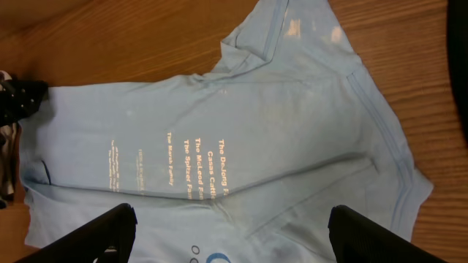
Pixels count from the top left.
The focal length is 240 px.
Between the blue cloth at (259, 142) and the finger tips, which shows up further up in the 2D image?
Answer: The blue cloth at (259, 142)
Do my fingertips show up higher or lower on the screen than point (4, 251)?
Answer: Higher
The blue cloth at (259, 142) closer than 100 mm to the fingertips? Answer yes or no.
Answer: No
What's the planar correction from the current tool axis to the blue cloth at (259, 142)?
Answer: Right by 37 mm / down by 84 mm
